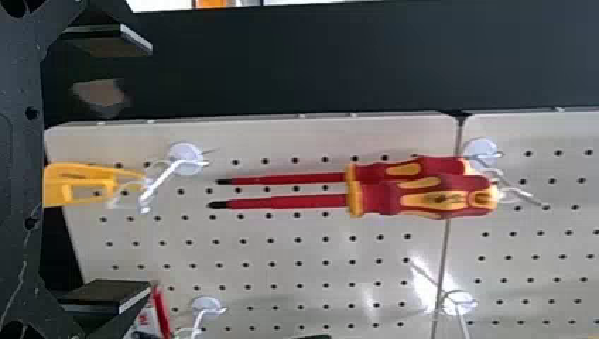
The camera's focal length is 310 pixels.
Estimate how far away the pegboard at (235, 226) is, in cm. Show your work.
True size ≈ 39.5 cm
Edges: (69, 228), (442, 225)
Size in the image = √((442 - 69)² + (228 - 225)²) = 373 px
Distance = focal length × true size / size in the image = 310 × 39.5 / 373 = 32.8 cm
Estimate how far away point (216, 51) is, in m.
0.302
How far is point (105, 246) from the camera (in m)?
0.328
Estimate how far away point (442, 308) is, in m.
0.350
